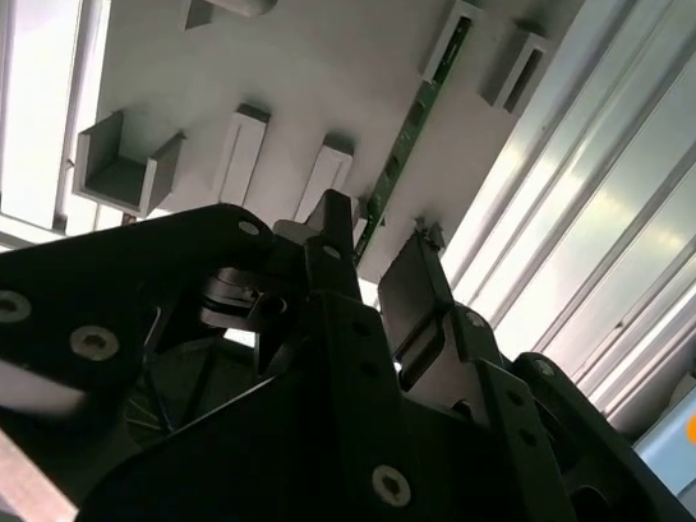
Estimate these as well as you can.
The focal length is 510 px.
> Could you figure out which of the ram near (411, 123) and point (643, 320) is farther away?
Point (643, 320)
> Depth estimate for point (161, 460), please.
About 60 mm
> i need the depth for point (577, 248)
About 307 mm
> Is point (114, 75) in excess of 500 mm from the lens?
Nope
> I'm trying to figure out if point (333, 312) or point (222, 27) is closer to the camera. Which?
Point (333, 312)
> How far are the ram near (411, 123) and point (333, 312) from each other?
About 189 mm
